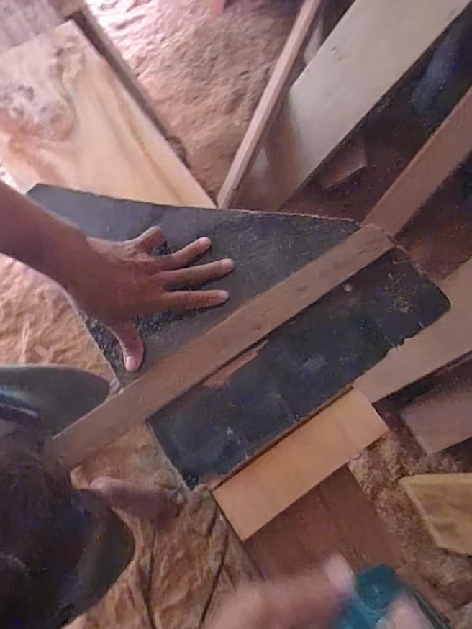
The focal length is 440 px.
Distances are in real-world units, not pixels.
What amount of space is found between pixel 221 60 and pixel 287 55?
0.228 m

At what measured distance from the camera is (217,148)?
1.219m

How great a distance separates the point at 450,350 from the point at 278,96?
29.59 inches

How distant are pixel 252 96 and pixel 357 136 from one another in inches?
13.54

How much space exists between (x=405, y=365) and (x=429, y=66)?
0.601 metres

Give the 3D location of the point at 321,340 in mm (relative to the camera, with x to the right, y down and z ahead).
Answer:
(94, 28, 488)

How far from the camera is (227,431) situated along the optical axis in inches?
18.32

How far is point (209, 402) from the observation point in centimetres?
47.6

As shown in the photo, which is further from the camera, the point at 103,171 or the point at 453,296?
the point at 453,296

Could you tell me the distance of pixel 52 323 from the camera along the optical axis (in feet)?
4.195

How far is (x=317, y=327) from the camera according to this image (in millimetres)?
492

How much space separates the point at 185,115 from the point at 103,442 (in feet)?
3.454

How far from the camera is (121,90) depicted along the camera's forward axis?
575 mm

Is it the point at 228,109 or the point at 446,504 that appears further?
the point at 228,109

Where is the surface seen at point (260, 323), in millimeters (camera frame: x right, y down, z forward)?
(28, 10, 493)

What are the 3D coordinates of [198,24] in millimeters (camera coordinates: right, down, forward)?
(-110, -863, 1315)

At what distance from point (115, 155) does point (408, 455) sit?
0.911 metres

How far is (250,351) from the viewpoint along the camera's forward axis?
1.604 ft

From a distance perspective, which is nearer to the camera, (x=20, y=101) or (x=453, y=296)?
(x=20, y=101)

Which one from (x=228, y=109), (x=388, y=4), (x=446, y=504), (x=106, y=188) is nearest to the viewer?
(x=106, y=188)

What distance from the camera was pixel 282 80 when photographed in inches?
44.01

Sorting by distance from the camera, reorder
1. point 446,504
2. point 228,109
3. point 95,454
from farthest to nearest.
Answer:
point 228,109 → point 446,504 → point 95,454

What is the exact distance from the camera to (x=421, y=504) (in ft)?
3.361
